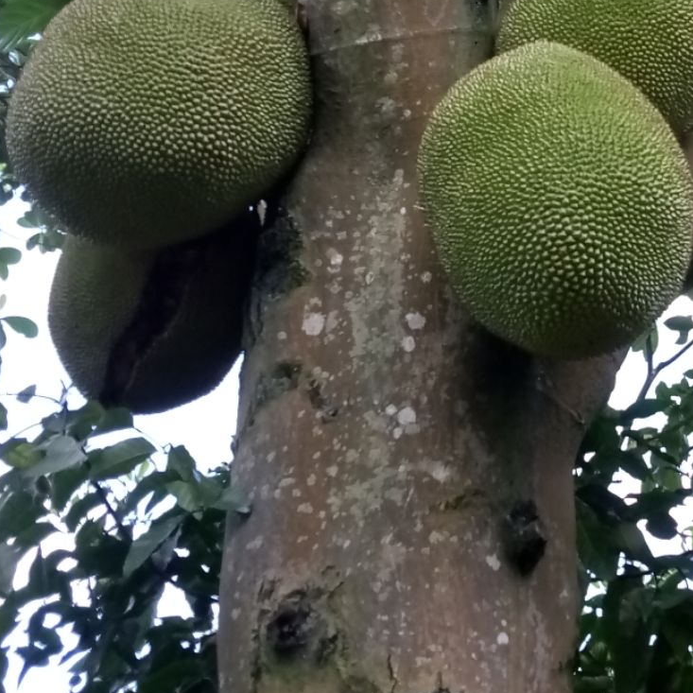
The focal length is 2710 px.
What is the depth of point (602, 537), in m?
3.13
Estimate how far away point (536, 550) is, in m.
2.56
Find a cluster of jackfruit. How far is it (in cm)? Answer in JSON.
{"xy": [170, 131], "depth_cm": 269.9}
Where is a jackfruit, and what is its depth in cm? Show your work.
Pixel: (555, 201)
Opposite edges: (501, 56), (612, 347)
Apparent span = √((612 − 501)² + (347 − 56)²) = 311 px
True span ≈ 30.0 cm
Distance from the camera = focal length × true span ÷ apparent span = 2710 × 30.0 ÷ 311 = 261.4 cm
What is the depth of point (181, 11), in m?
2.80
